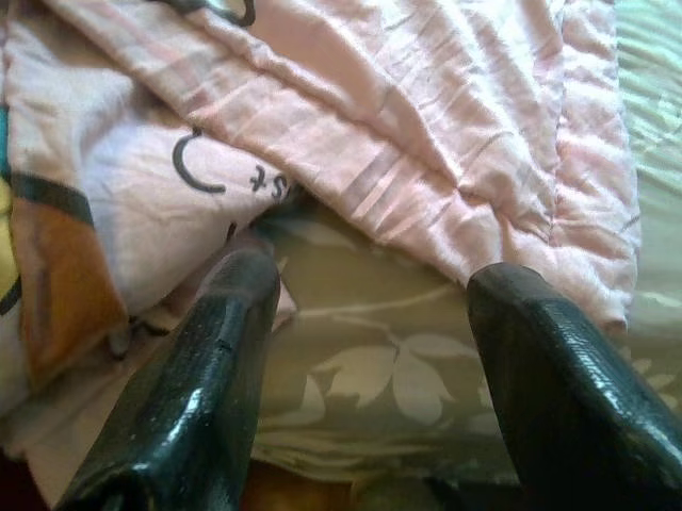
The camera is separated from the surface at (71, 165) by 7.0 inches.
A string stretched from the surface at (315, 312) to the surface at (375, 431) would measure 3.5 inches.
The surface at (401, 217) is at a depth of 9.1 inches.
